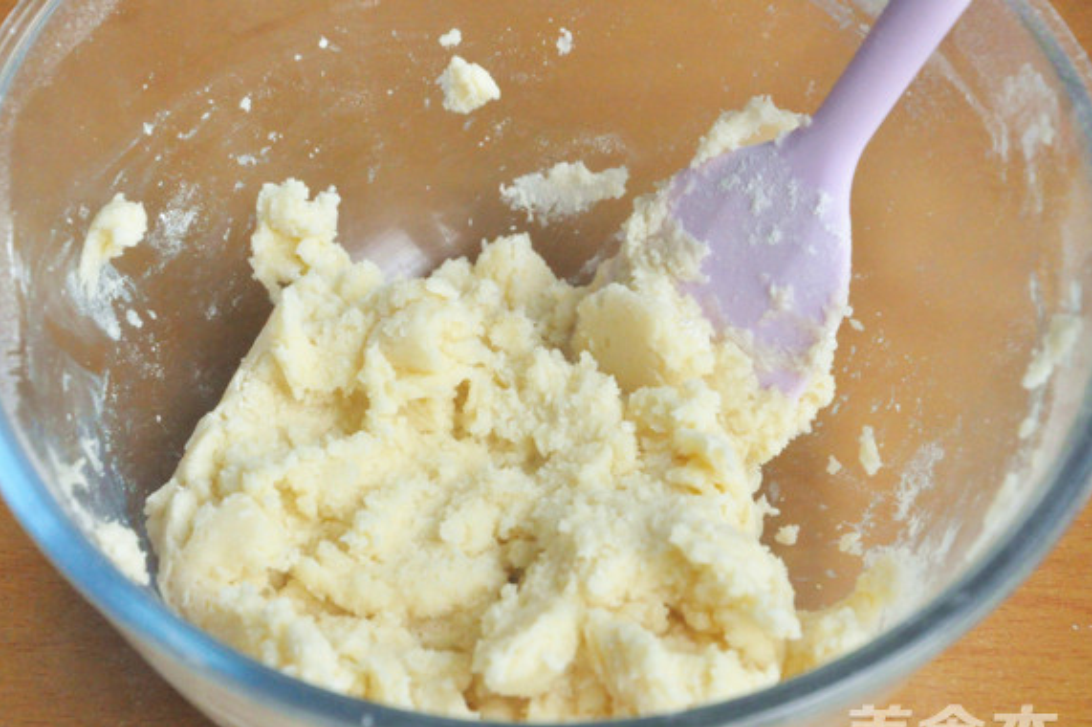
The yellow dough near [492, 483] to the flour crumb near [563, 190], how far? No need to be exact.

89 mm

Pick the nearer of the yellow dough near [492, 483] and the flour crumb near [563, 190].

The yellow dough

Depth reading at the point at [467, 504]? No need to be exact.

339 mm

Find the distance between the point at [444, 506] and the camera. No need to be exact.

342 mm

What depth does the camera see the point at [280, 129] at? No need to be exact.

389 mm

What depth would a depth sensor at the camera report for the point at [643, 697]? No need to be exact.

301 mm

What's the spatial distance between the point at [444, 506] and the point at [643, 697]? No need to be exact.

60 mm

